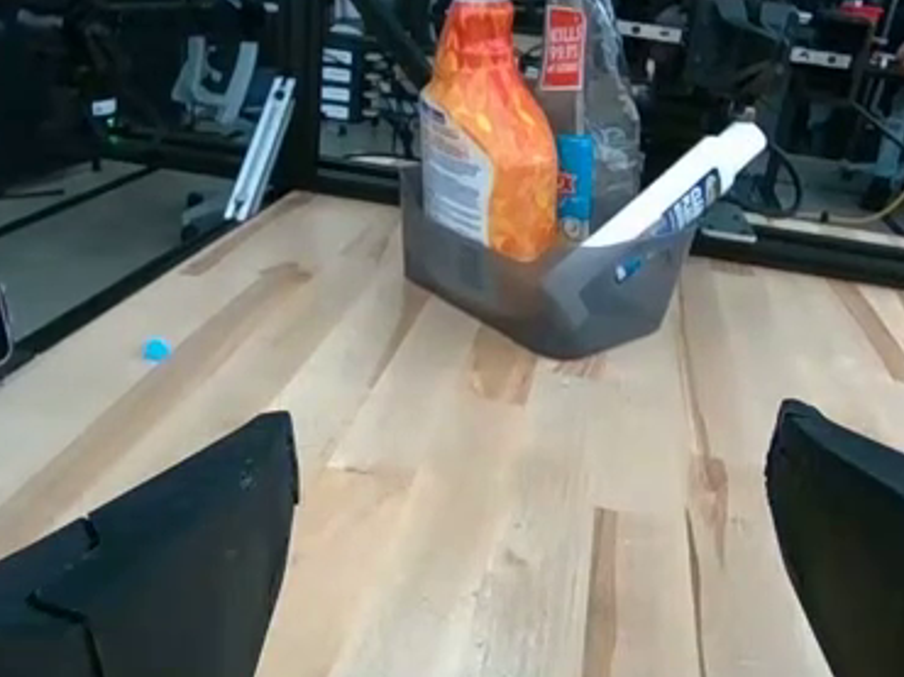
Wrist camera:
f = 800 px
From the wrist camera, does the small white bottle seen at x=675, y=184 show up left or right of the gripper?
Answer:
I'm going with right.
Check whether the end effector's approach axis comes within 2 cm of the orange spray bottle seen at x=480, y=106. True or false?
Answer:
true
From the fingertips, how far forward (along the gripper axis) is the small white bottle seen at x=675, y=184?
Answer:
About 42 cm along the axis.
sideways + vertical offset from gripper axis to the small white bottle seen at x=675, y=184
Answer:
Move 12 cm to the right and 4 cm down.
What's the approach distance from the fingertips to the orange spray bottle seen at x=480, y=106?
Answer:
About 41 cm along the axis.
